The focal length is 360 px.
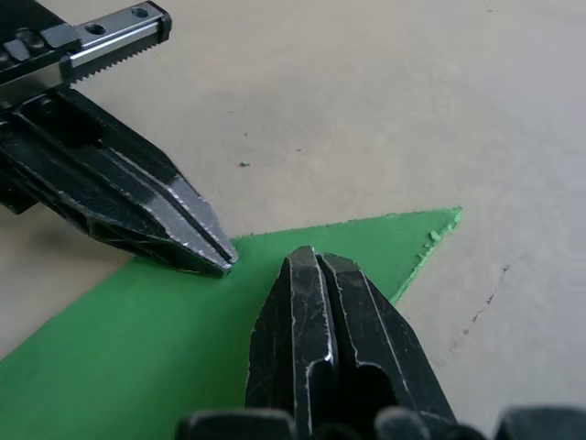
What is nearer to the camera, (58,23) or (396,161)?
(58,23)

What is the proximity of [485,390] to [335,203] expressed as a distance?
0.070 m

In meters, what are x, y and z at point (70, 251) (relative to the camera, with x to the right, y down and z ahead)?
(-0.079, 0.012, 0.126)

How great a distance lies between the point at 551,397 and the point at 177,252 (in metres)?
0.104

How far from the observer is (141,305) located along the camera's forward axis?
109mm

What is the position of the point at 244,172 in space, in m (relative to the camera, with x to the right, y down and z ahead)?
(-0.020, -0.018, 0.143)

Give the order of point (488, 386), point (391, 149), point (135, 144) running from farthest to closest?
point (391, 149) > point (135, 144) > point (488, 386)

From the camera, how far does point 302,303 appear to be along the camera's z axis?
0.224 feet

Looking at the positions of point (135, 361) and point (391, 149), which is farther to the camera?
point (391, 149)

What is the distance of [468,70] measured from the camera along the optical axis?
16.2 cm

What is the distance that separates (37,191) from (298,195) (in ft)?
0.276

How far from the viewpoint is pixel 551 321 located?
3.70 inches

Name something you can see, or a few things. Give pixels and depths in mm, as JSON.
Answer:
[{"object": "green paper", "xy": [136, 339], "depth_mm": 101}]

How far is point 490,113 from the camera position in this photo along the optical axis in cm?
14.4

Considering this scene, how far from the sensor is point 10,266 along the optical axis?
12.4 centimetres

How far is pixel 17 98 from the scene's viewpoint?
10.0cm

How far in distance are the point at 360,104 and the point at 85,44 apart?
0.346ft

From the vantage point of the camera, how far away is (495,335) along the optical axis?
0.308ft
